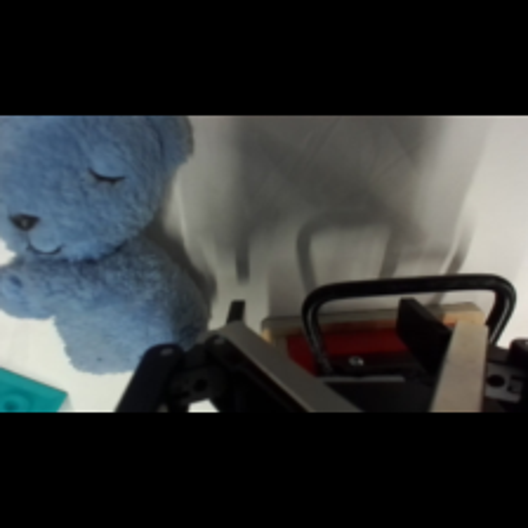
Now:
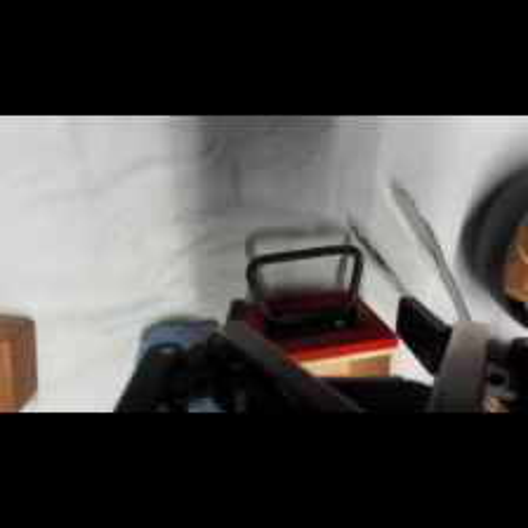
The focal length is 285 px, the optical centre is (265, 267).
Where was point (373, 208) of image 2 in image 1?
out of view
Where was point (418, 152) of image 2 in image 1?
out of view
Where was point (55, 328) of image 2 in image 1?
out of view
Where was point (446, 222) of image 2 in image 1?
out of view
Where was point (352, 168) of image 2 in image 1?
out of view
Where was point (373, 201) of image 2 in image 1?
out of view
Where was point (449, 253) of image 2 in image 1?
out of view
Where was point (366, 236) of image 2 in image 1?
out of view
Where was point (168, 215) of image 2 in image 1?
out of view
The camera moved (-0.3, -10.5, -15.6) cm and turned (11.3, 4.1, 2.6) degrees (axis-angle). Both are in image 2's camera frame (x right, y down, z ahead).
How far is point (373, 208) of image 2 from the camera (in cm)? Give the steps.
In image 1: out of view, so can't triangulate
Depth by eye ≈ 27.7 cm
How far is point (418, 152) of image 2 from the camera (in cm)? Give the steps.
In image 1: out of view, so can't triangulate
Depth by eye ≈ 26.4 cm
